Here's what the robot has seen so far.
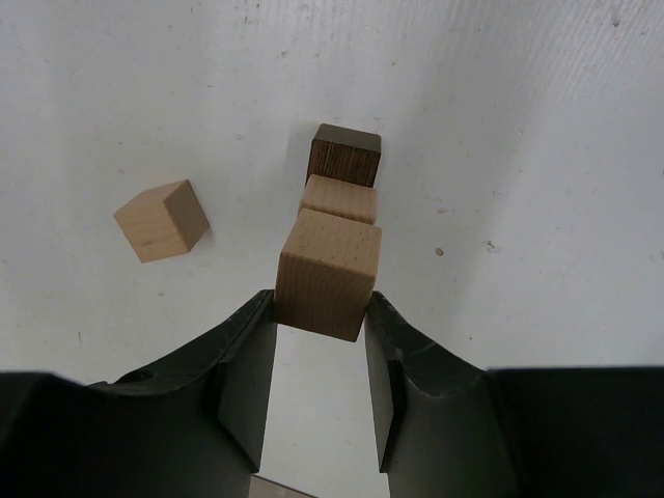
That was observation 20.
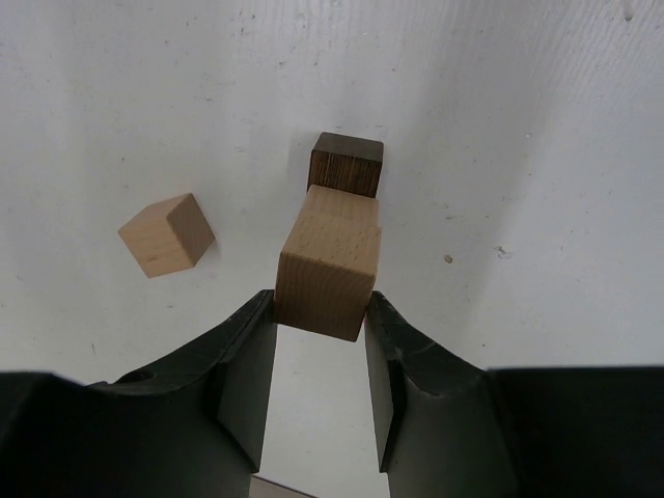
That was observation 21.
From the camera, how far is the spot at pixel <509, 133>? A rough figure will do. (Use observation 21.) roughly 18 centimeters
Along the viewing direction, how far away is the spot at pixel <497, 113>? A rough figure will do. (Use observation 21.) roughly 18 centimeters
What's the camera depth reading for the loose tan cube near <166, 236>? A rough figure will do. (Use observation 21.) roughly 19 centimeters
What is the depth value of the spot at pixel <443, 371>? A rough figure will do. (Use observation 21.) roughly 7 centimeters
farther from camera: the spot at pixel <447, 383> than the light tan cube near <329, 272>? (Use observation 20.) no
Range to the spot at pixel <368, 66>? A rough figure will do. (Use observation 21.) roughly 17 centimeters
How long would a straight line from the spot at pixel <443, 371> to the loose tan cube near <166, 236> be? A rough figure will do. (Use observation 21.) roughly 16 centimeters
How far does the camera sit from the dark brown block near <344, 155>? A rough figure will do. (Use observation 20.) roughly 17 centimeters
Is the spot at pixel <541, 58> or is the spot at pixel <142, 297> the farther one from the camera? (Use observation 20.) the spot at pixel <142, 297>
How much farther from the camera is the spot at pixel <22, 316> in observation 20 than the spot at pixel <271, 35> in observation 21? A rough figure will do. 11 centimeters
